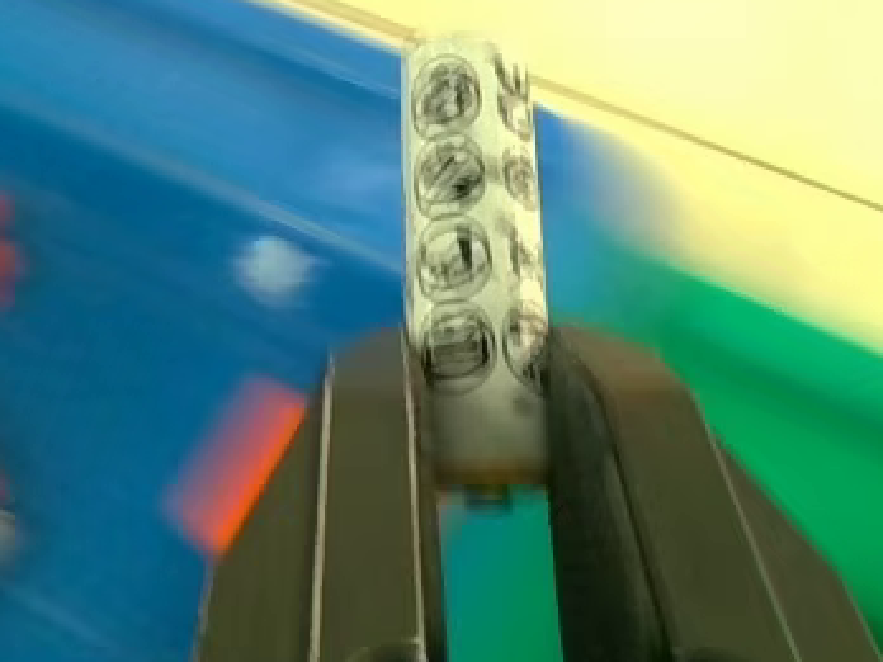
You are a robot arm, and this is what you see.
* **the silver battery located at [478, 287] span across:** 13 millimetres
